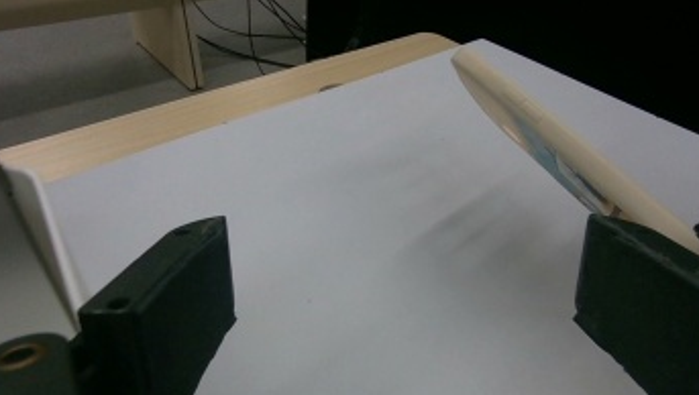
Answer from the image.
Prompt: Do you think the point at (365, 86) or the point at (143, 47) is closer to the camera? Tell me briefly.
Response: The point at (365, 86) is the nearer one.

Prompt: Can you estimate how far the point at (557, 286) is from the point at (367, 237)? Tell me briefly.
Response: Around 14 cm, point to point.

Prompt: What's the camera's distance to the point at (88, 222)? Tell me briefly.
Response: Around 31 cm.

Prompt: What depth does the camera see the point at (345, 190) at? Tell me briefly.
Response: Around 36 cm.

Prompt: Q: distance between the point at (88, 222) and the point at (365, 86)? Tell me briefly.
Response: Approximately 30 cm.

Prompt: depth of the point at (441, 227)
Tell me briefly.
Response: Somewhere near 33 cm.

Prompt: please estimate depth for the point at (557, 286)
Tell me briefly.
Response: Estimated at 30 cm.

